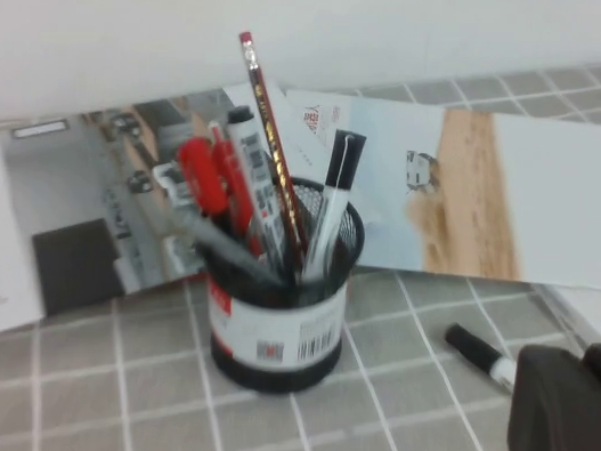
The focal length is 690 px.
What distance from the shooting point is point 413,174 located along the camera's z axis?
1.805 feet

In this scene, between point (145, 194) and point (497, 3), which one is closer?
point (145, 194)

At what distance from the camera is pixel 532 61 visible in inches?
27.64

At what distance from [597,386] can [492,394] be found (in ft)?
1.117

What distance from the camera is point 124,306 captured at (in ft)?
1.505

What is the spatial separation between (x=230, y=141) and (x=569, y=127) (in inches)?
14.41

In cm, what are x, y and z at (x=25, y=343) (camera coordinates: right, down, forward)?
(-17.2, 7.4, 43.4)

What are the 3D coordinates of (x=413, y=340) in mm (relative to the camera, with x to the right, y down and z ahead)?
(73, 75, 447)

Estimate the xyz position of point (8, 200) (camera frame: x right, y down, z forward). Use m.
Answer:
(-0.210, -0.018, 0.504)

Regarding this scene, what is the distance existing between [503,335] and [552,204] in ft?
0.434

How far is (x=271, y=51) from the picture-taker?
621 mm

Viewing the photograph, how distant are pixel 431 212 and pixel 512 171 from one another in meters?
0.092

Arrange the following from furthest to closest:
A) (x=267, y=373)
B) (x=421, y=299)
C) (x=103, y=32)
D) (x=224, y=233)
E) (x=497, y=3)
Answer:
(x=497, y=3)
(x=103, y=32)
(x=421, y=299)
(x=267, y=373)
(x=224, y=233)

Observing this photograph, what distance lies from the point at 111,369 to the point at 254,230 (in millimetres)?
127

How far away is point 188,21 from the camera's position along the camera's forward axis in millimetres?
581

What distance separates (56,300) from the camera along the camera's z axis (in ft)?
1.422

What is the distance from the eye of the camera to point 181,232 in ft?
1.582

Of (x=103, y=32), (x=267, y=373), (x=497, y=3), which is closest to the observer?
(x=267, y=373)

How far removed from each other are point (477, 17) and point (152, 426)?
1.541 ft

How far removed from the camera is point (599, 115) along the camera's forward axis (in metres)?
0.652

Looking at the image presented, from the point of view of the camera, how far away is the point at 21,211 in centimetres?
49.6

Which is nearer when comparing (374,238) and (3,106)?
(374,238)

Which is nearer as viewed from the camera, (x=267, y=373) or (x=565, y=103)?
(x=267, y=373)
